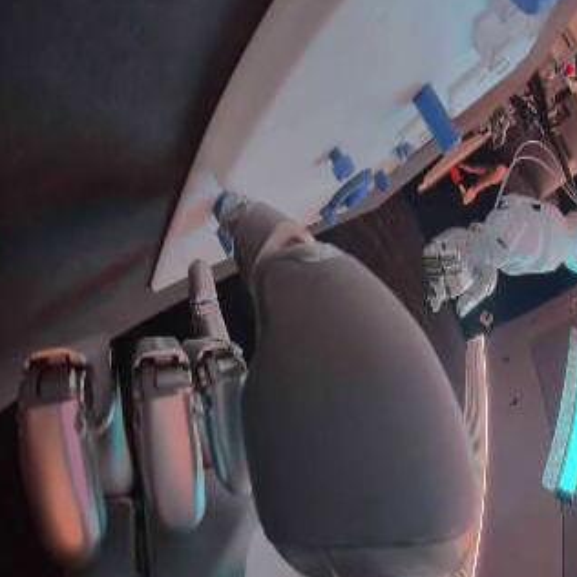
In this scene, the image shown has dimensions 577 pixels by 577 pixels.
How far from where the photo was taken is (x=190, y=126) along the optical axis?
3.33 inches

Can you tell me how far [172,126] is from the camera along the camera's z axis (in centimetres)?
7.8

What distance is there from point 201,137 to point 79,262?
0.077 metres

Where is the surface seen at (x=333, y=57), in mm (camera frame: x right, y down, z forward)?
(16, -63, 70)

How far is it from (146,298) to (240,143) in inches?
6.16

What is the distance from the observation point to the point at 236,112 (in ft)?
0.271

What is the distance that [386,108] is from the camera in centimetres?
13.0

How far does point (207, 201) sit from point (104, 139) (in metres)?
0.067

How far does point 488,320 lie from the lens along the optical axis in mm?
2180

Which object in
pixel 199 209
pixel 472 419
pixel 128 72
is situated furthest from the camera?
pixel 472 419

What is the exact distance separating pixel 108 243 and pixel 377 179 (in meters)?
0.339

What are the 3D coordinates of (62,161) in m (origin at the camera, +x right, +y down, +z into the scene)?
(-0.070, -0.034, 0.053)

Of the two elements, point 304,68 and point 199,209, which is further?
point 199,209

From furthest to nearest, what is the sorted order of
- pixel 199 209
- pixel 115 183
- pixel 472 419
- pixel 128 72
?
pixel 472 419 → pixel 199 209 → pixel 115 183 → pixel 128 72

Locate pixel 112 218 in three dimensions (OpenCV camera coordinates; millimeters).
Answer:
(-78, -27, 91)

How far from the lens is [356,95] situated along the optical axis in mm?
100

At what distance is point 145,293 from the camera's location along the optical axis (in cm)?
18.2

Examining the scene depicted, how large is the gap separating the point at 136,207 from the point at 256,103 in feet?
0.217

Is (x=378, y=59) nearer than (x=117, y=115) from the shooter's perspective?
No

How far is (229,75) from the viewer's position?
0.250 ft

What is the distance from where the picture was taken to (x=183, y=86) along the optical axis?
6.8 cm

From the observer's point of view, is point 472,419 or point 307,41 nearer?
point 307,41

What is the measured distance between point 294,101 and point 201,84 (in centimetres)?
3.3
